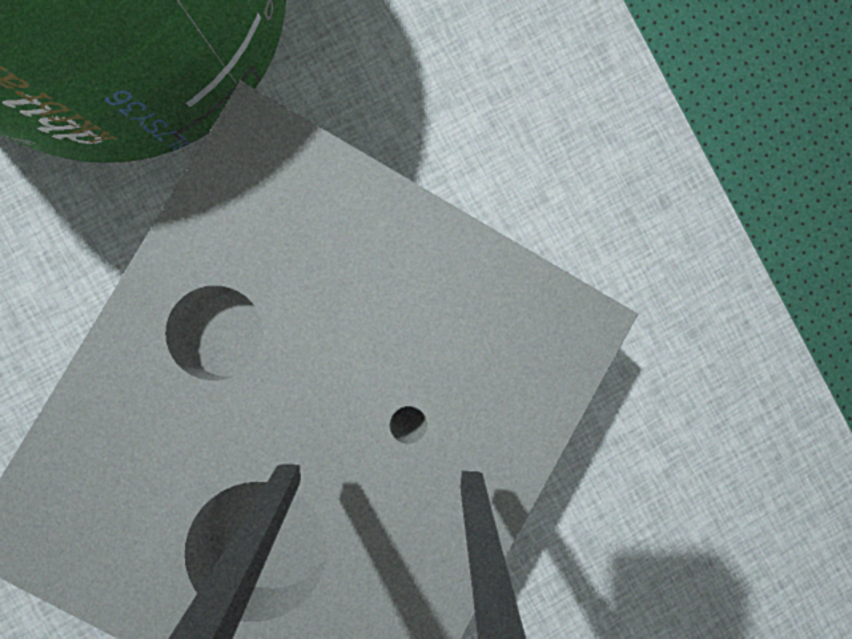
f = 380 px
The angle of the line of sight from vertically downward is 3°.
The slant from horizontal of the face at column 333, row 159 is 0°.
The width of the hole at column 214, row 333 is 4 cm.
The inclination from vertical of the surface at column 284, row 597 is 0°.
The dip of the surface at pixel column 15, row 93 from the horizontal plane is 89°.
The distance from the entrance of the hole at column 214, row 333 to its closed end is 1 cm.
